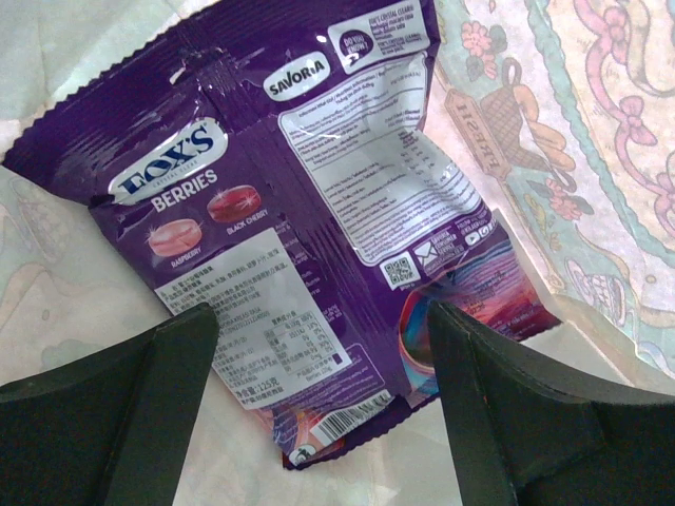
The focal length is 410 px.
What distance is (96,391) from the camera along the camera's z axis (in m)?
0.076

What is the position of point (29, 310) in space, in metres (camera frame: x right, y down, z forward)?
(-0.099, 0.016, 0.130)

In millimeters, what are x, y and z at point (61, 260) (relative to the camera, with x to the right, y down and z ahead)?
(-93, 1, 136)

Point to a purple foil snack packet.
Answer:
(285, 211)

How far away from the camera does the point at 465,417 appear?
0.355 feet

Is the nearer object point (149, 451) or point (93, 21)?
point (149, 451)

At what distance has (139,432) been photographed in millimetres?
91

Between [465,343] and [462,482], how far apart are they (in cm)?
3.9

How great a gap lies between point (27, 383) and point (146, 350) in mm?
24

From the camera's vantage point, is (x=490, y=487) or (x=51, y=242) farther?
(x=51, y=242)

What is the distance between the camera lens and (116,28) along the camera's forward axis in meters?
0.146

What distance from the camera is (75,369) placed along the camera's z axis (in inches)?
3.36

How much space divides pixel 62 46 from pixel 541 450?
7.05 inches

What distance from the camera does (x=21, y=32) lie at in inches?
5.26

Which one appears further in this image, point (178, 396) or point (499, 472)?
point (178, 396)

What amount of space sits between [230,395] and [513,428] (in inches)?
4.74

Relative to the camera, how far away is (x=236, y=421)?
16.8cm

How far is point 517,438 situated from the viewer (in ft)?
0.254
